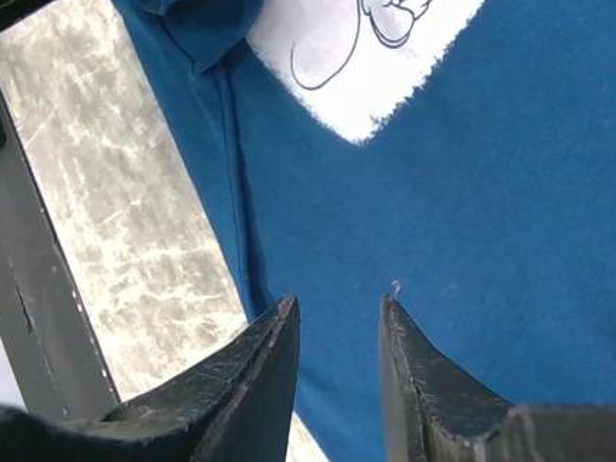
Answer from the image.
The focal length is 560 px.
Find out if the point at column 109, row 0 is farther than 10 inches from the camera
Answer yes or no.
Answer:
yes
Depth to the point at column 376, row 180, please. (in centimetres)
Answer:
26.4 centimetres
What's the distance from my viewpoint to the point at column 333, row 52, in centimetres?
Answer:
27.5 centimetres
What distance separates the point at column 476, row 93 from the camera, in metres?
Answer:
0.231 metres
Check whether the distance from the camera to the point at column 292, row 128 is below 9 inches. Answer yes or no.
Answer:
no
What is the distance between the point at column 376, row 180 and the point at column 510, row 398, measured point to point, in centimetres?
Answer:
11.3 centimetres
